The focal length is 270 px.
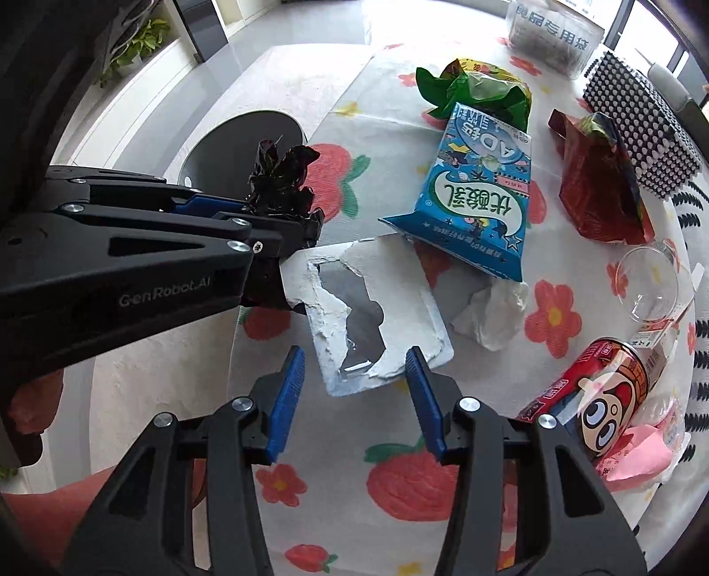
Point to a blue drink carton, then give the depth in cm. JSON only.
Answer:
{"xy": [479, 208], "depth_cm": 13.6}

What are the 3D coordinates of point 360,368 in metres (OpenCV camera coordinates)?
(0.003, 0.038, 0.121)

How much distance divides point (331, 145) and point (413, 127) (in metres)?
0.073

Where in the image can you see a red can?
(603, 399)

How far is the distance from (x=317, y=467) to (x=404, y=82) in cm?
34.5

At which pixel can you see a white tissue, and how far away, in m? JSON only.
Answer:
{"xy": [492, 310], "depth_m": 0.142}

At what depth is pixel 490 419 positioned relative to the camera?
0.221 feet

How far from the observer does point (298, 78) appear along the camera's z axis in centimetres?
81.1

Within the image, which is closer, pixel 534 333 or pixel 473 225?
pixel 473 225

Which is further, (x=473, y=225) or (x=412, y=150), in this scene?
(x=412, y=150)

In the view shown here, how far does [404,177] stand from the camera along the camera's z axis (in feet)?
0.625

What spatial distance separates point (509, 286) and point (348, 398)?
0.376ft

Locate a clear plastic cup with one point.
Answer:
(647,284)

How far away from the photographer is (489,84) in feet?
0.475

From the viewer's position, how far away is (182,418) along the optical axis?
521mm

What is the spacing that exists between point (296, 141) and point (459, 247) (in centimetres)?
36.2

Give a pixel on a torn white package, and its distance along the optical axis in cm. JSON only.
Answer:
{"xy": [377, 310], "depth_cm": 13.3}

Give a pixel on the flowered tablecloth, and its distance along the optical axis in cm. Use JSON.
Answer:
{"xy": [337, 426], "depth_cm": 14.8}

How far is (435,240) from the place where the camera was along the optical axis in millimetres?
147

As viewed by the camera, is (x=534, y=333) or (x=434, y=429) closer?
(x=434, y=429)

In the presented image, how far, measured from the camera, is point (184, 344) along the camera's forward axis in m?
0.573

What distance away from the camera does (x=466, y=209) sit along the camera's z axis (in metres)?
0.136

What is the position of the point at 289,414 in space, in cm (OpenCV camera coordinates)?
(-2.1, 4.3, 8.1)
